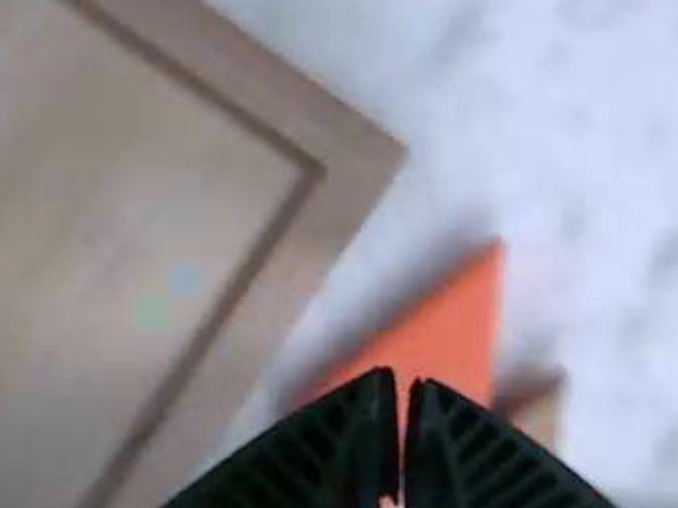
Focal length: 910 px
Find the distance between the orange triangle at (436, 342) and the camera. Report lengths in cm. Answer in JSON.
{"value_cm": 16.1}

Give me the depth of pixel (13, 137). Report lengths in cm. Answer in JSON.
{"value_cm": 17.1}

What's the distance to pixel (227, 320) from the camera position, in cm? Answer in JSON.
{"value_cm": 16.9}

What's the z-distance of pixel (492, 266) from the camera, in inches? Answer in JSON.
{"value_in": 6.2}

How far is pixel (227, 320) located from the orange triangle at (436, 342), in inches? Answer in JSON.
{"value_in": 1.5}

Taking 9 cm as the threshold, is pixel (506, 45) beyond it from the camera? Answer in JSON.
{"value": true}

